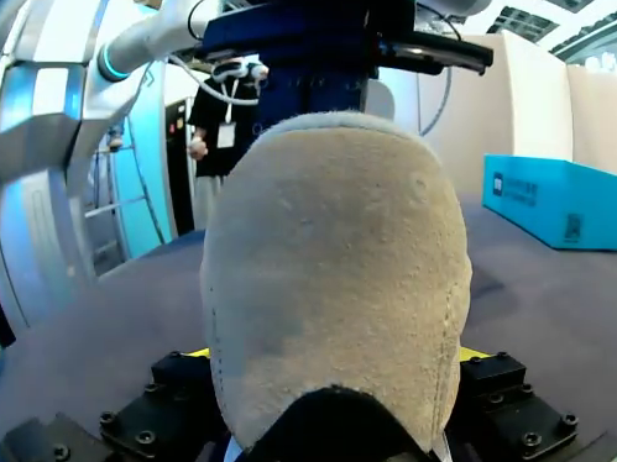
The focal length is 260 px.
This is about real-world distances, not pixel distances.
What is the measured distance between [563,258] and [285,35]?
41.2 cm

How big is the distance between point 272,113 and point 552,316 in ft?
0.827

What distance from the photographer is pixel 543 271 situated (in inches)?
8.36

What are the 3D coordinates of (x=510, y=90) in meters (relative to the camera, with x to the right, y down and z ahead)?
(1.232, -0.934, 1.103)

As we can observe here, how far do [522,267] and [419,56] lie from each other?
0.282 meters

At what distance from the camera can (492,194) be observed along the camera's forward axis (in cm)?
51.7

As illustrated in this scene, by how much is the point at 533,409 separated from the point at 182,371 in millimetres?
111

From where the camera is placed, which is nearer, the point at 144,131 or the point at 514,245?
the point at 514,245

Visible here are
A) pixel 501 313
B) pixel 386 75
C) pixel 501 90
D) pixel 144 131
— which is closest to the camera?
pixel 501 313

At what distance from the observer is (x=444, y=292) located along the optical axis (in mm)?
53

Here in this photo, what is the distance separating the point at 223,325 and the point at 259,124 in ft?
0.260

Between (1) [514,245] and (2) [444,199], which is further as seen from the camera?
(1) [514,245]

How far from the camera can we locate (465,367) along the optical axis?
0.065 meters

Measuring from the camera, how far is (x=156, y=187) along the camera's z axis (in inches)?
87.11

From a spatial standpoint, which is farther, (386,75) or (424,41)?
(386,75)

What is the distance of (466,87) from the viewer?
52.30 inches

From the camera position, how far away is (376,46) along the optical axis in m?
0.079

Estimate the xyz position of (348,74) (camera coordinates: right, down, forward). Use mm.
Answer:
(13, -58, 83)

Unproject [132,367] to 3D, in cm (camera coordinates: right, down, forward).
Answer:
(-12.8, 9.2, 13.5)

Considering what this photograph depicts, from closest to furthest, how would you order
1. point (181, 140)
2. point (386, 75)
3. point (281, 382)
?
point (281, 382) → point (386, 75) → point (181, 140)

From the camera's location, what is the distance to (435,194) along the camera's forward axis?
0.055m

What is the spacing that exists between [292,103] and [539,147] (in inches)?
76.71

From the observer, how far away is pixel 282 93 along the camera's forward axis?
94 mm
